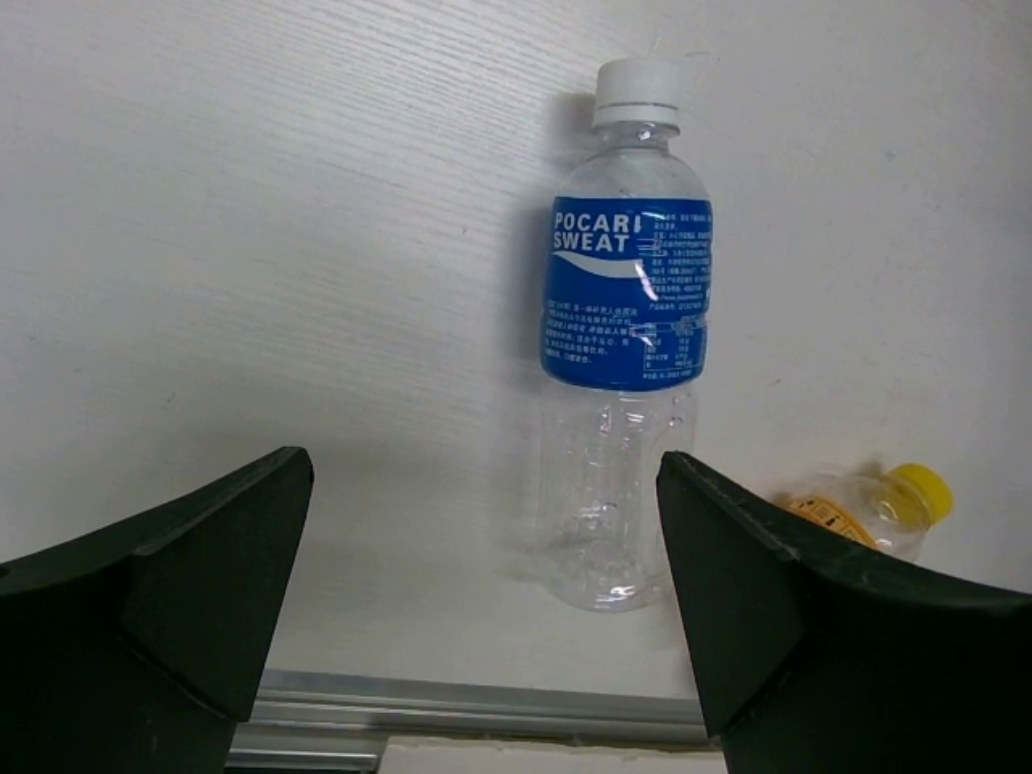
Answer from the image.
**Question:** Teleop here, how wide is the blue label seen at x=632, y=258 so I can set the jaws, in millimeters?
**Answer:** roughly 59 millimeters

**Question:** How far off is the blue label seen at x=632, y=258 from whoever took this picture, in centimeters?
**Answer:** roughly 21.4 centimeters

